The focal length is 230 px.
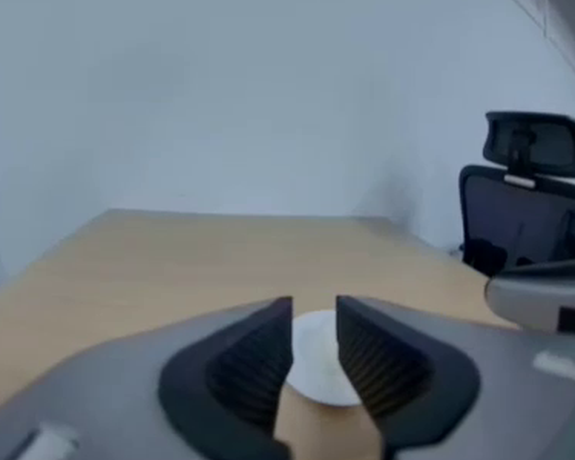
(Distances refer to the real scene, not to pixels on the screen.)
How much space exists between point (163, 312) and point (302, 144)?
617mm

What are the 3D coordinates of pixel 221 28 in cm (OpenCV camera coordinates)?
(-21.6, -60.7, 53.3)

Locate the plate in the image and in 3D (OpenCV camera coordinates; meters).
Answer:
[318, 362], at (0.036, 0.165, 0.273)

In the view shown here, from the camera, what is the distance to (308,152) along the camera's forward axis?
2.425 feet

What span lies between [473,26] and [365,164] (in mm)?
994

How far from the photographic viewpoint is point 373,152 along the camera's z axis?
79.3cm

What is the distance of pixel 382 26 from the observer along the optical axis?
0.615m

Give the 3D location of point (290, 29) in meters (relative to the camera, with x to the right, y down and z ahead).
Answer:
(0.002, -0.638, 0.572)

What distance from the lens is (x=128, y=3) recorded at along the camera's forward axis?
43.3 cm

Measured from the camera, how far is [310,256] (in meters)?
0.539

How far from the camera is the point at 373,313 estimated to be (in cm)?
9.2

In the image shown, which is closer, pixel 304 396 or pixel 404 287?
pixel 304 396

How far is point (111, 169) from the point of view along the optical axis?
61.7cm

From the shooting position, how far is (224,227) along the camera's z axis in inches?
25.27

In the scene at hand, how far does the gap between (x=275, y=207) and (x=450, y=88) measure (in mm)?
941

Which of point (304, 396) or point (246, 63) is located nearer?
point (304, 396)

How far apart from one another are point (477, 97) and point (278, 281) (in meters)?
1.272

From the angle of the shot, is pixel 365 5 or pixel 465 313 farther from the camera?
pixel 365 5
